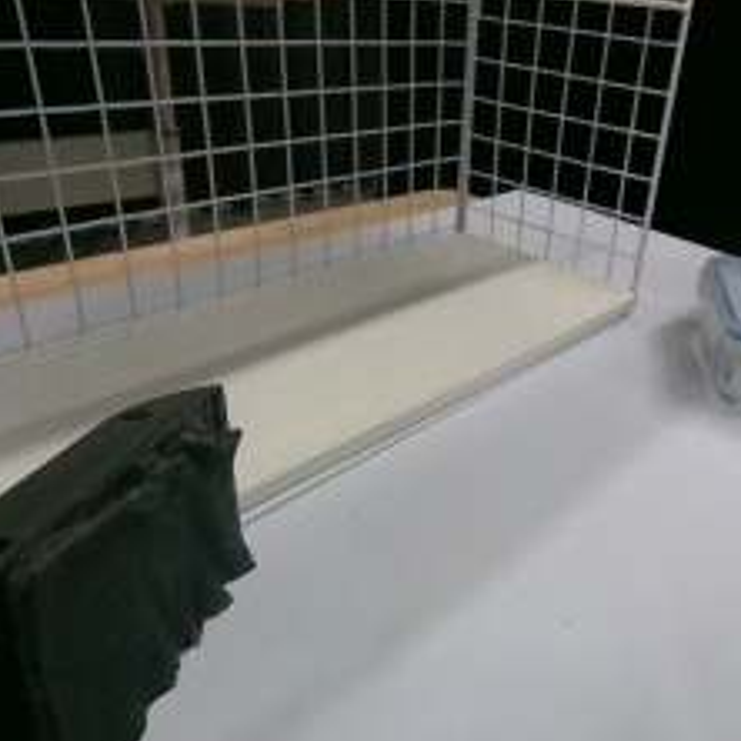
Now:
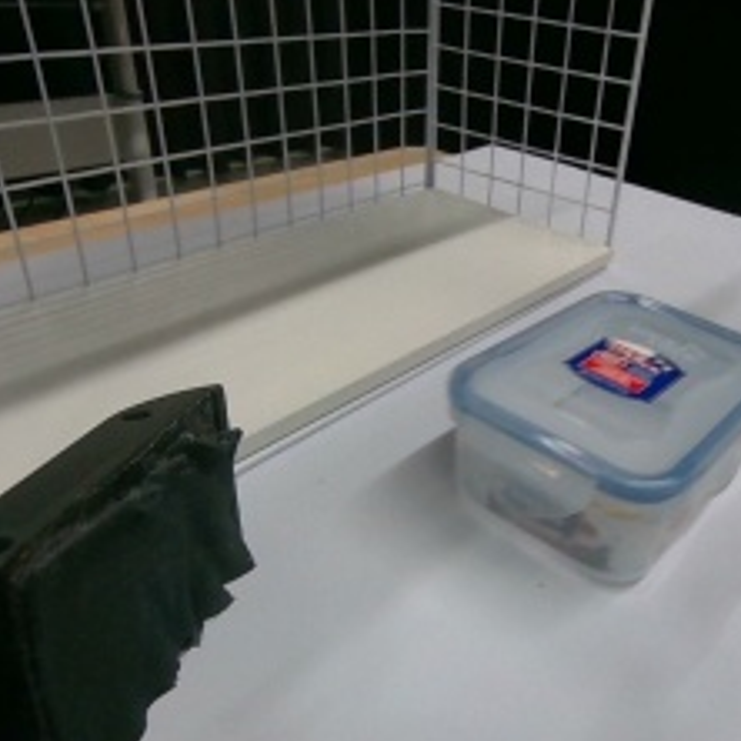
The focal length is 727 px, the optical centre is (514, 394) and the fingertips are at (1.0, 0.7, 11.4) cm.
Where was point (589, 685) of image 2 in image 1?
[609, 706]
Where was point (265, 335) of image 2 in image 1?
[303, 371]
